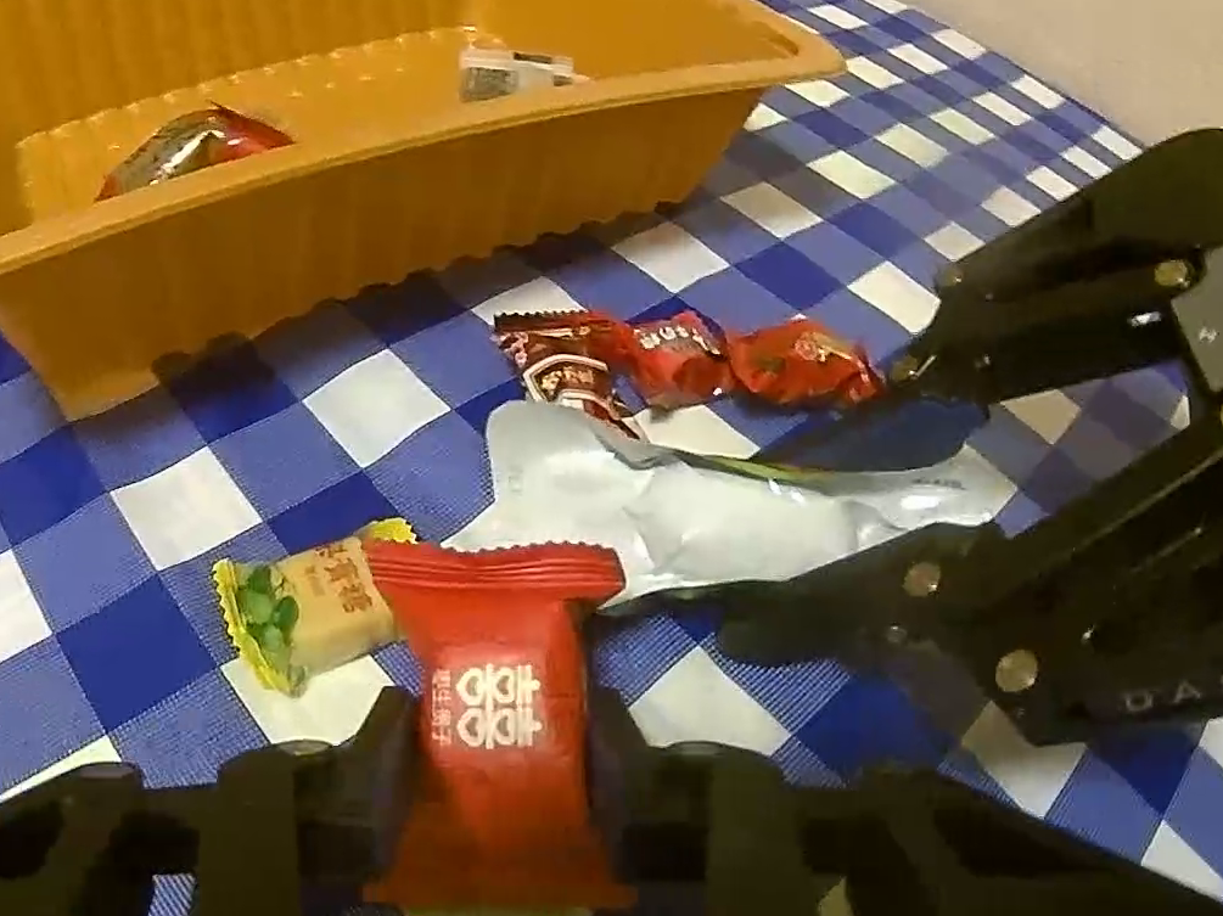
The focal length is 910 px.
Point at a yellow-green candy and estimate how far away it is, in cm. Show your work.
Location: (303, 606)
Edges: (311, 550), (339, 665)
Size in pixels = √((339 − 311)² + (665 − 550)²) = 118 px
True size ≈ 2.4 cm
Depth = focal length × true size / size in pixels = 910 × 2.4 / 118 = 18.5 cm
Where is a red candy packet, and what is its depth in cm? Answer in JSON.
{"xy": [498, 714], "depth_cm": 14.5}
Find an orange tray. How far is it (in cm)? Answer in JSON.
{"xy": [334, 228], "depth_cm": 21.6}
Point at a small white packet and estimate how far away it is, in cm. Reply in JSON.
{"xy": [510, 69], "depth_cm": 30.3}
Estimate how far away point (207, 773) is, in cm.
16.1
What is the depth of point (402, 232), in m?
0.233
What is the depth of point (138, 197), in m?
0.168
